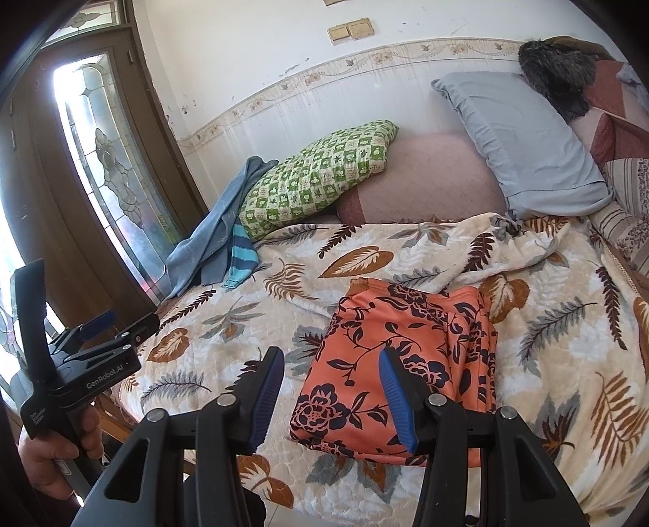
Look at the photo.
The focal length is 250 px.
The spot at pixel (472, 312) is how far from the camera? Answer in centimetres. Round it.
Estimated at 30 centimetres.
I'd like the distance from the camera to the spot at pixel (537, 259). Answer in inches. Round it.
I'd say 14 inches.
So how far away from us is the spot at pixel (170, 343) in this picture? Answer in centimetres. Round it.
Maybe 50 centimetres.
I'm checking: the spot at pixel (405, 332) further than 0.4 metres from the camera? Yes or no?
No.
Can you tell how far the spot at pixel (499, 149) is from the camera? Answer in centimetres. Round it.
Looks like 43 centimetres.
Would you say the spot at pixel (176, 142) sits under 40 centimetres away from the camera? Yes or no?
No.
